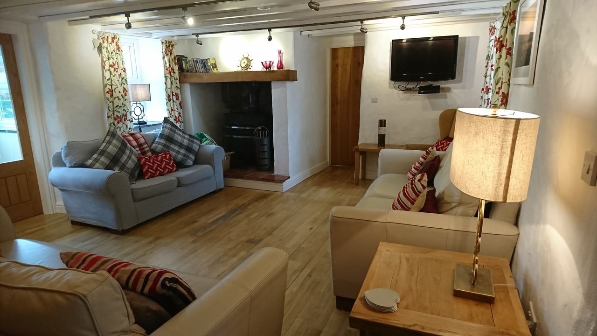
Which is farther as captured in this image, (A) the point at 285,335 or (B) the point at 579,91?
(A) the point at 285,335

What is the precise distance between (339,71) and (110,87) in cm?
340

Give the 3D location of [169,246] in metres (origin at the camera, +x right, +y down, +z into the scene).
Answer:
(-1.19, 0.72, 3.21)

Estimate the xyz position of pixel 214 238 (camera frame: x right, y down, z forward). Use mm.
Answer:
(-812, 680, 3361)

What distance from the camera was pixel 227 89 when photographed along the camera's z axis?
18.0ft

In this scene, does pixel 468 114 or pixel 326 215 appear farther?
pixel 326 215

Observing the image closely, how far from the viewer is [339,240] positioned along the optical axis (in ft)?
6.74

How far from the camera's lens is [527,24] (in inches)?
79.0

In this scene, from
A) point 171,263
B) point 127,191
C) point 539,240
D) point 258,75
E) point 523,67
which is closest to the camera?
point 539,240

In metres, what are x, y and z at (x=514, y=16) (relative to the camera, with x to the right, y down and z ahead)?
(1.53, -1.07, 2.46)

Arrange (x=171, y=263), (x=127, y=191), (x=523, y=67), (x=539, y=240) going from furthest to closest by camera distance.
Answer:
(x=127, y=191)
(x=171, y=263)
(x=523, y=67)
(x=539, y=240)

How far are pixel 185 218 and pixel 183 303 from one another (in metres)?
2.83

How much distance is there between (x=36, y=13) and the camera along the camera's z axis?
346 centimetres

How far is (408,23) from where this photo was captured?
437cm

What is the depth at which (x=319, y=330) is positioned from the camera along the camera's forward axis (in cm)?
205

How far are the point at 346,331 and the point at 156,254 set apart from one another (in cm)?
184

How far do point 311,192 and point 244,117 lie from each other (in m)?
1.66

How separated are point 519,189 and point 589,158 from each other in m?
0.23

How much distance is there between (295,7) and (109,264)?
2962mm

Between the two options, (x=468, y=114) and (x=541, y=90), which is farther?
(x=541, y=90)

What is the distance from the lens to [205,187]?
4.48m

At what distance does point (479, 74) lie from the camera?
14.4ft

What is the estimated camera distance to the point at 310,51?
5188mm
